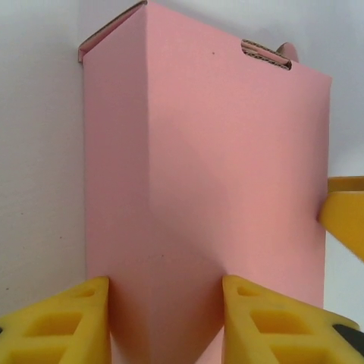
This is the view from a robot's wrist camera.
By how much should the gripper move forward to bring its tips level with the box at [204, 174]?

1.1 centimeters ahead.

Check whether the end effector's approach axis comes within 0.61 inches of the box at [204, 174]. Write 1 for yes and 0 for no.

0

